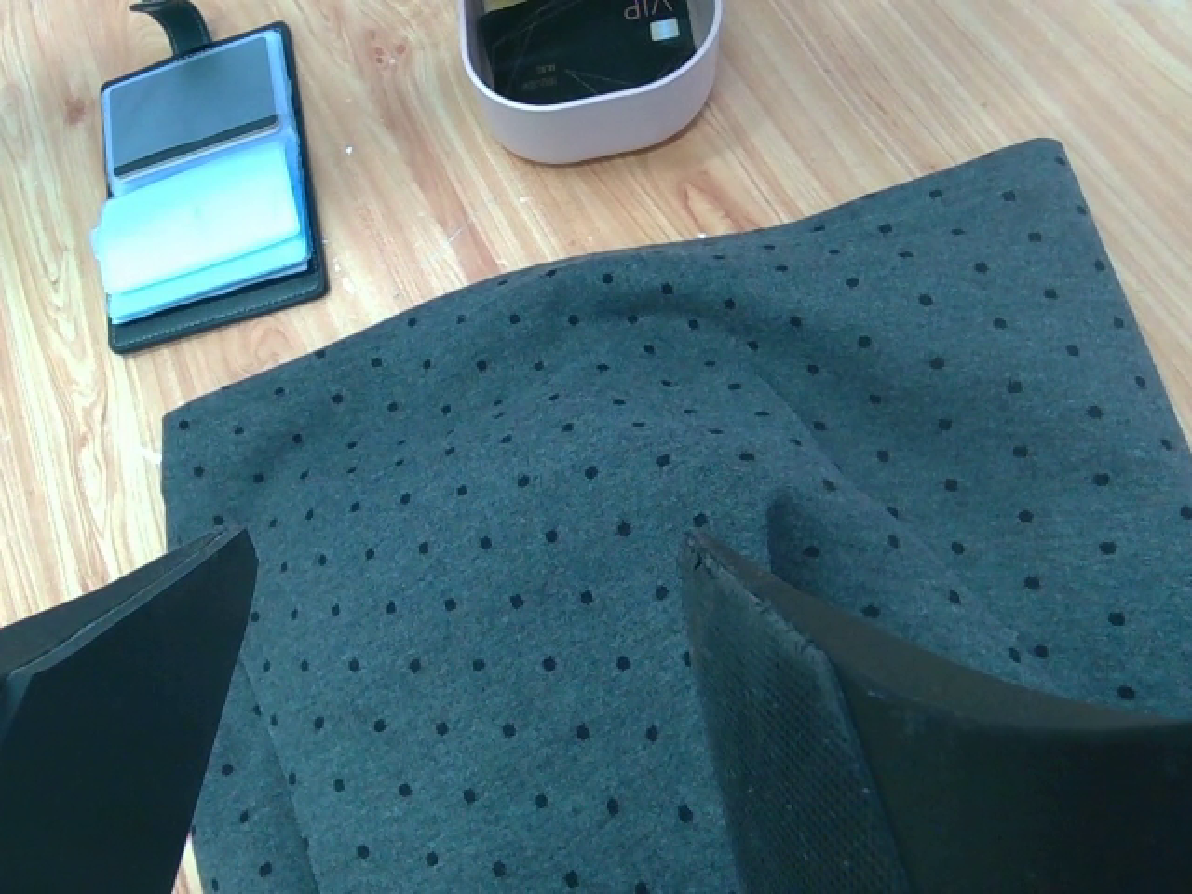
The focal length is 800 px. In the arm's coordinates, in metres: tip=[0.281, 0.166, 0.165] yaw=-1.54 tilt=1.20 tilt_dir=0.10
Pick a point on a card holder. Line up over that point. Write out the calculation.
Card holder: at (207, 224)
Spot straight below the gripper: (524, 610)
Error right in the picture ≈ -0.144 m
Error up in the picture ≈ 0.175 m
Picture right, in the arm's axes = (cos(yaw), sin(yaw)) = (cos(-1.54), sin(-1.54)) = (0.031, -1.000)
Picture up, in the arm's axes = (-sin(yaw), cos(yaw)) = (1.000, 0.031)
Move = error right × picture right + error up × picture up = -0.144 × (0.031, -1.000) + 0.175 × (1.000, 0.031) = (0.171, 0.149) m
New position = tip + move = (0.281, 0.166) + (0.171, 0.149) = (0.452, 0.315) m
Length of the move = √(0.171² + 0.149²) = 0.227 m
Lined up already (within 0.02 m)? 0.227 ≥ 0.02, so no
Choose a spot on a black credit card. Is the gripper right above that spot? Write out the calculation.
Black credit card: at (568, 47)
Spot straight below the gripper: (524, 610)
Error right in the picture ≈ 0.018 m
Error up in the picture ≈ 0.239 m
Picture right, in the arm's axes = (cos(yaw), sin(yaw)) = (cos(-1.54), sin(-1.54)) = (0.031, -1.000)
Picture up, in the arm's axes = (-sin(yaw), cos(yaw)) = (1.000, 0.031)
Move = error right × picture right + error up × picture up = 0.018 × (0.031, -1.000) + 0.239 × (1.000, 0.031) = (0.240, -0.011) m
New position = tip + move = (0.281, 0.166) + (0.240, -0.011) = (0.521, 0.155) m
Length of the move = √(0.240² + (-0.011)²) = 0.240 m
Lined up (within 0.02 m)? 0.240 ≥ 0.02, so no
